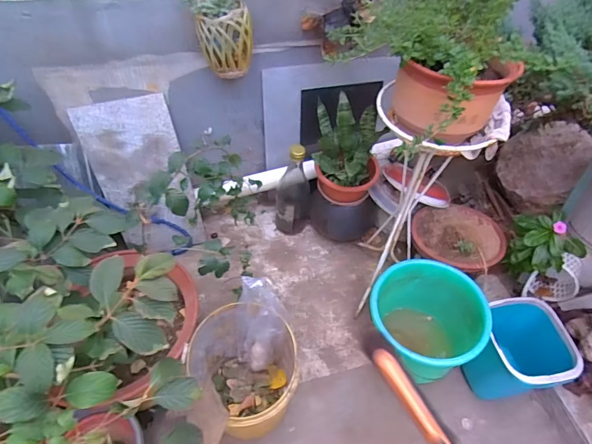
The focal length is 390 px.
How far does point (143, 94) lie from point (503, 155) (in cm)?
140.4

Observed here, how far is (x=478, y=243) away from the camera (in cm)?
131.4

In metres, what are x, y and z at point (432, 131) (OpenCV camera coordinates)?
(0.246, -0.163, 0.707)

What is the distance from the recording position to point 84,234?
80.2 cm

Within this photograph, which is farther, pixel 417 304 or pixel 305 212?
pixel 305 212

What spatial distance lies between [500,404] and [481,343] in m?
0.29

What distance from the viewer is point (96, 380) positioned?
559mm

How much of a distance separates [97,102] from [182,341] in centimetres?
78.8

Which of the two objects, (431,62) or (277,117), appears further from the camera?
(277,117)

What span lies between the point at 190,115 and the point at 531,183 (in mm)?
1283

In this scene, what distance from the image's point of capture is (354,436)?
1.17 meters

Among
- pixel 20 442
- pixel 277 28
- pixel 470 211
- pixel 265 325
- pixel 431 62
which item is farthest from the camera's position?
pixel 470 211

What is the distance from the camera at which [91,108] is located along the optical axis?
1.22m

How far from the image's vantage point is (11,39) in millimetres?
1060

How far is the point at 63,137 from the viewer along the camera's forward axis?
129.9 cm

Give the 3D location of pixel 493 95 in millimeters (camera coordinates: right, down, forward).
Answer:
(390, -250, 779)

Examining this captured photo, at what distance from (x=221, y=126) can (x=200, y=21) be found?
1.348 feet

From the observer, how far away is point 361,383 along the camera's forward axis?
123.6 cm

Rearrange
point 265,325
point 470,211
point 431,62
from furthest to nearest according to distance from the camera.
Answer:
point 470,211
point 265,325
point 431,62

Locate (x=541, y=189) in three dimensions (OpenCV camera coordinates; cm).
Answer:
(91.9, -12.2, 147.6)

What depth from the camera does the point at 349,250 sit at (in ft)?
5.12

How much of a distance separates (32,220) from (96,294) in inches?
14.97

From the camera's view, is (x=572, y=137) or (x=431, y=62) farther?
(x=572, y=137)
